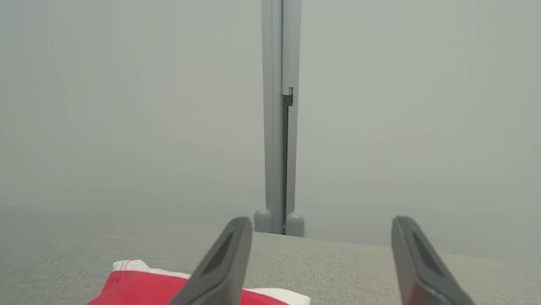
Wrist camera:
Looking at this photo, what's the depth of the spot at column 251, row 66 in millimetres? -> 675
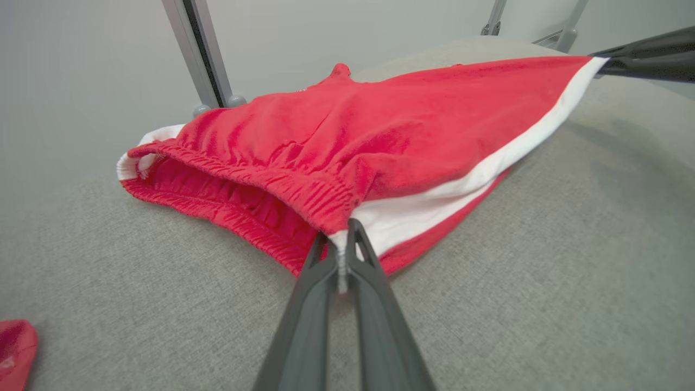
Looking at this photo, what's the depth of the spot at column 323, row 43 in millimetres? -> 611
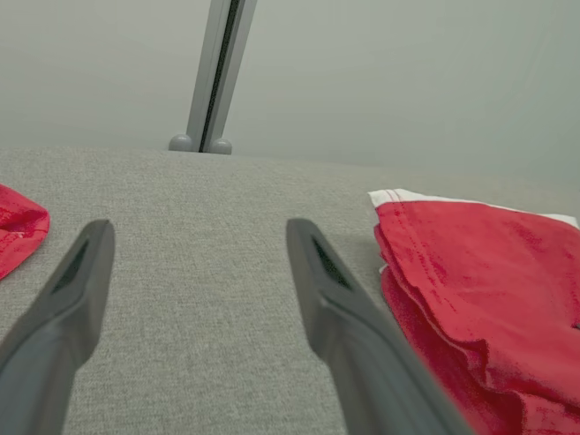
Looking at this photo, what's the depth of the spot at column 546, row 174 in millimetres? -> 1099
